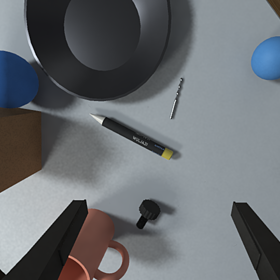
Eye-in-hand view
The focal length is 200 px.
What's the distance between the bolt at (147,212) and the marker at (134,136)? Reply in plain English. -> The vector from the bolt at (147,212) to the marker at (134,136) has a length of 0.103m.
At what distance from the camera does the mug at (94,250) appear? Reply in plain English. -> From the viewpoint of this photo, the mug at (94,250) is 0.256m away.
Which is nearer to us in this shot, the bolt at (147,212) or the ball at (274,58)? Reply in plain English. -> Between the ball at (274,58) and the bolt at (147,212), the nearer to the camera turns out to be the ball.
At what distance from the camera does pixel (110,55) appear? Reply in plain English. -> Measured from the camera, pixel (110,55) is 0.253m away.
How far is the plate at (98,43) from me, looking through this camera? Reply in plain English. -> In camera coordinates, the plate at (98,43) has a depth of 0.253m.
